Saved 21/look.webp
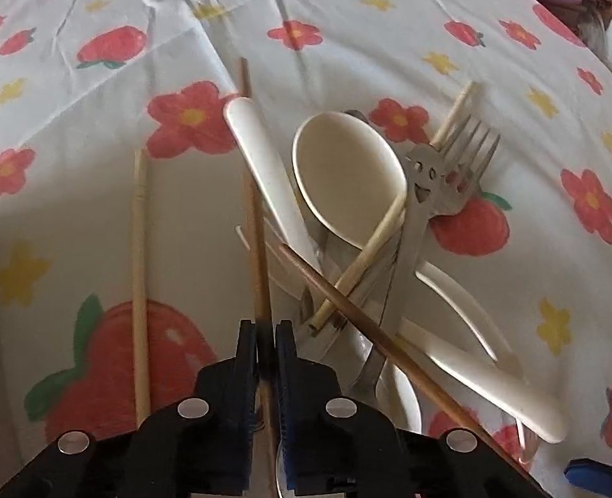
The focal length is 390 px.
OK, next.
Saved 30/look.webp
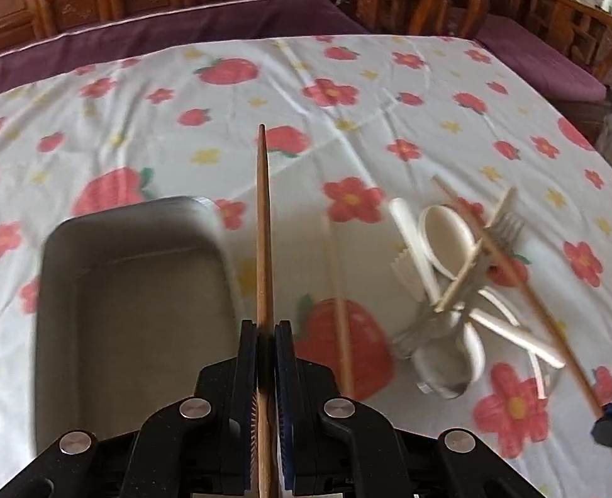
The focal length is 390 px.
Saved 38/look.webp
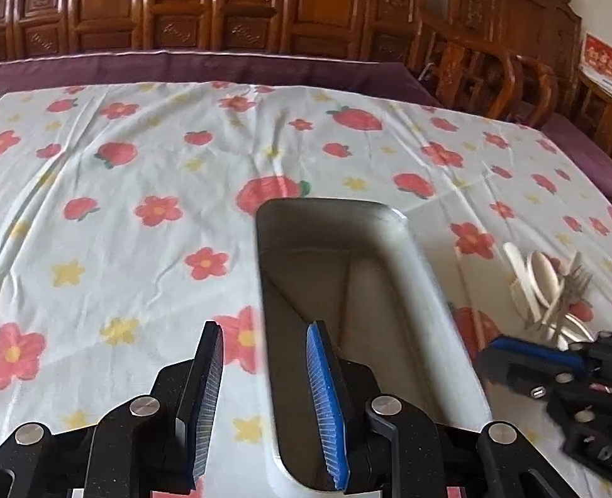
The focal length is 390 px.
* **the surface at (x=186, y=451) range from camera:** 0.072 m
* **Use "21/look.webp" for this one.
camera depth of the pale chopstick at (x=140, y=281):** 0.146 m
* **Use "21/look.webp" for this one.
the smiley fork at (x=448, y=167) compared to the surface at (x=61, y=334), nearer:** the surface at (x=61, y=334)
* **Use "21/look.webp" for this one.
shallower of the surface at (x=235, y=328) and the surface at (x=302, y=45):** the surface at (x=235, y=328)
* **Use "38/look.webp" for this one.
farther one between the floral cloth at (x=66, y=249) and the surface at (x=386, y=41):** the surface at (x=386, y=41)
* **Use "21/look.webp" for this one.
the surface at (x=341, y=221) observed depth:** 0.150 m
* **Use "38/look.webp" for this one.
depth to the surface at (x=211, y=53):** 1.022 m
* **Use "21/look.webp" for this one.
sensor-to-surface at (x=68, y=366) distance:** 0.127 m
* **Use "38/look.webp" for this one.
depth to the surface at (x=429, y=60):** 1.082 m
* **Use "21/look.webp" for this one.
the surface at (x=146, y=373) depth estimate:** 0.130 m
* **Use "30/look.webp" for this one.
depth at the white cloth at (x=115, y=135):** 0.367 m
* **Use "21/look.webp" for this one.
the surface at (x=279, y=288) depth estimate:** 0.151 m
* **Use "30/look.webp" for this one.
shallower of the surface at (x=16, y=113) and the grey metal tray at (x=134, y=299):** the grey metal tray at (x=134, y=299)
